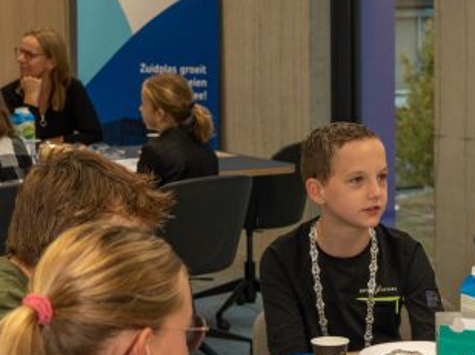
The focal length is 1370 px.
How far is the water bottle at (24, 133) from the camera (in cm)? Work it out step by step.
Opposite edges: (16, 108), (33, 162)
Real size ≈ 26.7 cm
Apparent size = √((33 - 16)² + (162 - 108)²) = 57 px
Depth = focal length × real size / apparent size = 1370 × 26.7 / 57 = 641.7 cm
